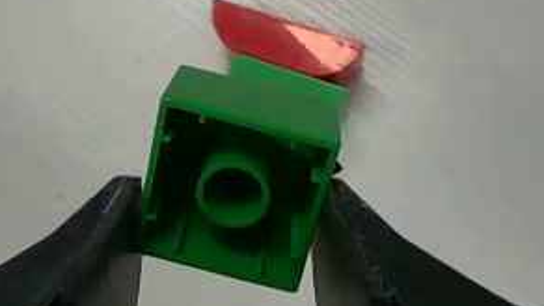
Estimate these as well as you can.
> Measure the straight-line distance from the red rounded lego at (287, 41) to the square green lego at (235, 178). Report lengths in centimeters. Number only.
15.7
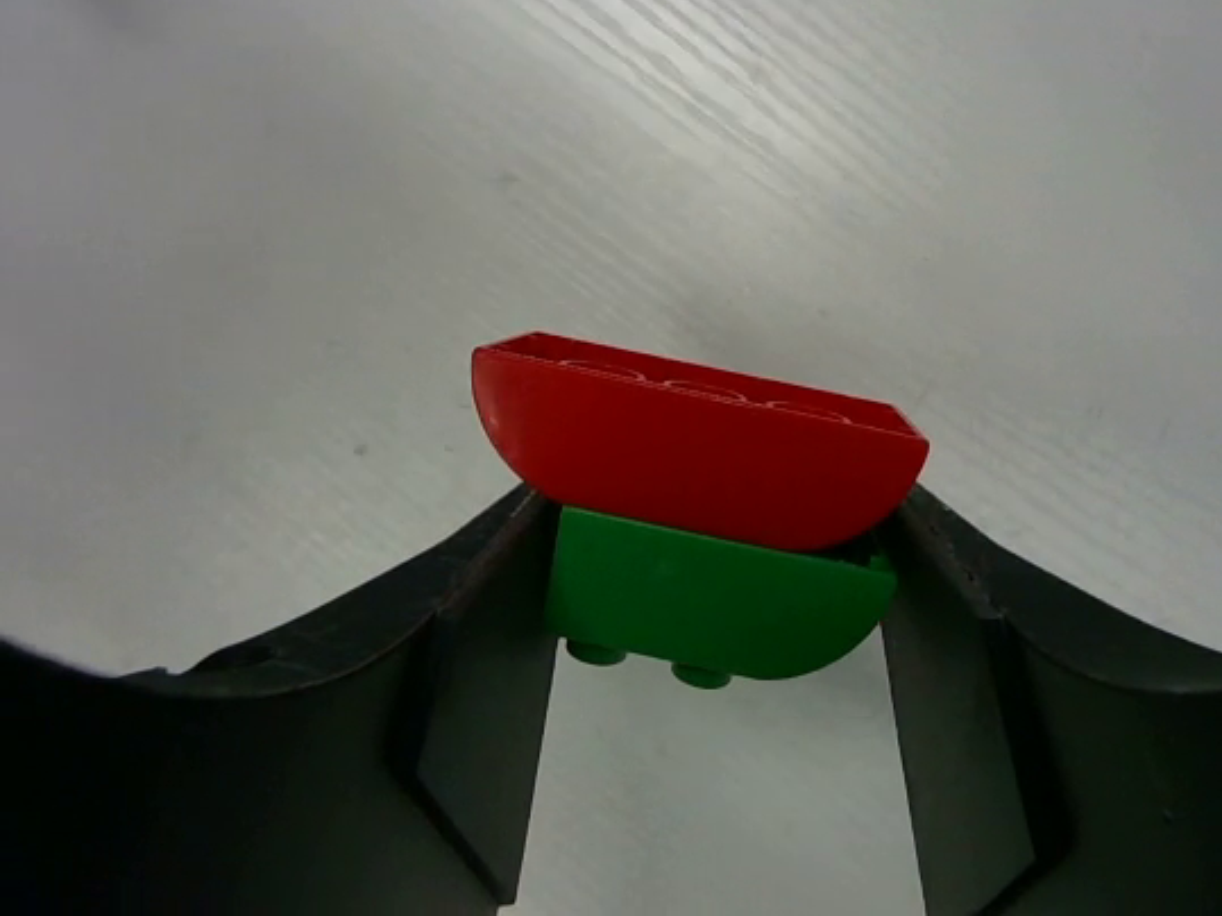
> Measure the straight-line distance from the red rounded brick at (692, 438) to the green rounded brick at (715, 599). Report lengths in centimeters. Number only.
2.2
